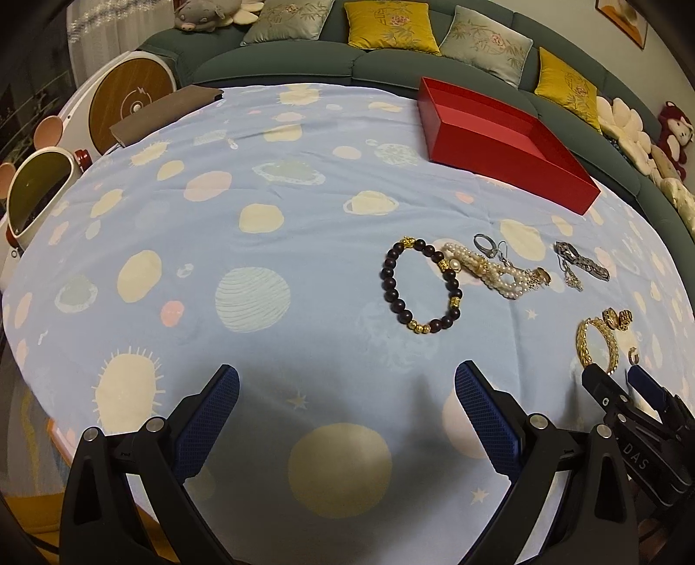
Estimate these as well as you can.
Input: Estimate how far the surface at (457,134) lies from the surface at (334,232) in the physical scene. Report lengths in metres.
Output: Roughly 0.169 m
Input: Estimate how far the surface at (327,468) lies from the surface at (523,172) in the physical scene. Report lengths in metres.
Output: Roughly 0.329 m
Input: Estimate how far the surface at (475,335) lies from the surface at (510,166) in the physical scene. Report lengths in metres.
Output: Roughly 0.209 m
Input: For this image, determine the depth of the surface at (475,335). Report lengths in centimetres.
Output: Roughly 15.7 cm
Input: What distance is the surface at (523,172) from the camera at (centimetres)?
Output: Roughly 23.6 cm
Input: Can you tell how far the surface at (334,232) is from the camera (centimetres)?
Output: Roughly 19.2 cm
